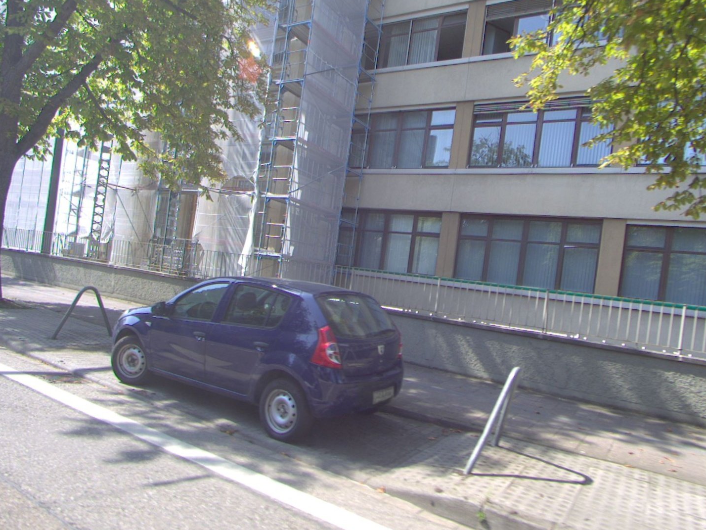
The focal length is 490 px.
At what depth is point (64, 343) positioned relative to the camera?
26.4 ft

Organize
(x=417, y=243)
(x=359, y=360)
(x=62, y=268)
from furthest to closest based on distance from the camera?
(x=417, y=243) → (x=62, y=268) → (x=359, y=360)

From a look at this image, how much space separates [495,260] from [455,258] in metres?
1.53

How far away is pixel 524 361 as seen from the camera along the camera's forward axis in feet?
26.6

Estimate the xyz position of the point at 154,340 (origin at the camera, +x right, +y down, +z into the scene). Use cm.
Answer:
(-235, 87, 591)

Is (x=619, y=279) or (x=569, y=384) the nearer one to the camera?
(x=569, y=384)

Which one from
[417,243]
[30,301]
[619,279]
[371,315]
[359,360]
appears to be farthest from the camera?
[417,243]

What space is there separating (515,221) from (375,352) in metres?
14.3

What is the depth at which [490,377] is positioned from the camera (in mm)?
8403

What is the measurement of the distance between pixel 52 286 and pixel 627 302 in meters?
18.5

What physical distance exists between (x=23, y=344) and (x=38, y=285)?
9.99 meters

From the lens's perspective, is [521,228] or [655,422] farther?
[521,228]

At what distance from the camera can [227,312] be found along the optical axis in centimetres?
552

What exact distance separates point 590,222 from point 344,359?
14302mm

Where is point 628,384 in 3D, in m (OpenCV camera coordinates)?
(4.24, 1.77, 7.22)

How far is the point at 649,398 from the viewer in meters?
7.05

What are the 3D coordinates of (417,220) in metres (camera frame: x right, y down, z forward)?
(2.65, -1.72, 19.92)

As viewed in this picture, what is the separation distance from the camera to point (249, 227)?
59.7 feet

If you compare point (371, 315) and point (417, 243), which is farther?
point (417, 243)

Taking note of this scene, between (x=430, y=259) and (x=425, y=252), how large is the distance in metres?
0.35

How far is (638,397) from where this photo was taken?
7.13 meters

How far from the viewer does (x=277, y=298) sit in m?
5.26

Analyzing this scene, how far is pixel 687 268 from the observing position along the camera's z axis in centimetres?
1476
